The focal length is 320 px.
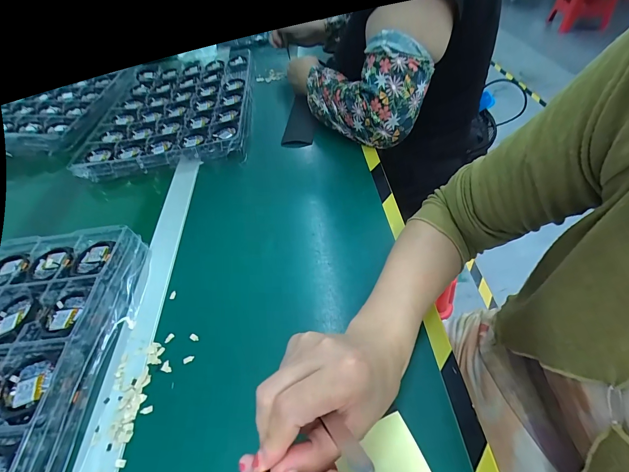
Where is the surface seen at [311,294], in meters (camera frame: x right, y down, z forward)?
(-0.003, 0.067, 0.362)

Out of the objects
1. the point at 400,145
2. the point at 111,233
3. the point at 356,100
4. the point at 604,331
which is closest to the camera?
the point at 604,331

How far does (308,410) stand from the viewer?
0.553 feet

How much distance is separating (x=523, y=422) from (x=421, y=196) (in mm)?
501

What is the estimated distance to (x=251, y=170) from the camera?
547 millimetres

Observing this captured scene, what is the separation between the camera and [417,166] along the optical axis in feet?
2.10

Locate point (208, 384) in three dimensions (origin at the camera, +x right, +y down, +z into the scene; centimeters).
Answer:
(-10.3, 14.5, 30.7)

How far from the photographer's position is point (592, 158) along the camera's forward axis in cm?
19.7

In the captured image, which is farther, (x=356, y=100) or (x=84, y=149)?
(x=84, y=149)

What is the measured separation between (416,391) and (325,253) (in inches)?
7.14

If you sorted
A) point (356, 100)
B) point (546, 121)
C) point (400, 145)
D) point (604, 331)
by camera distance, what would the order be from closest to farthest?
point (604, 331), point (546, 121), point (356, 100), point (400, 145)

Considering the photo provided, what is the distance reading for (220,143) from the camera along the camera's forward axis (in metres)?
0.52

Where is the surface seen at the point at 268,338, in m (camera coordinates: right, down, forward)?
(-0.050, 0.109, 0.337)

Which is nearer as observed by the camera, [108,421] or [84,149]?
[108,421]

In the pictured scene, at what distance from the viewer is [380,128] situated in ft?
1.61

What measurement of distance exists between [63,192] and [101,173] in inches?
3.43

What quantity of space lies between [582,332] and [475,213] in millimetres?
123

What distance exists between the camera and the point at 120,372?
0.32m

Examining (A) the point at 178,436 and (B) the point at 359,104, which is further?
(B) the point at 359,104

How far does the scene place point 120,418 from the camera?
0.941ft

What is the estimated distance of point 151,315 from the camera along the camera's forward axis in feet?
1.18

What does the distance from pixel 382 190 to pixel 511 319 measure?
24.7 centimetres

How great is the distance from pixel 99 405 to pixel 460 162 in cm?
74.8
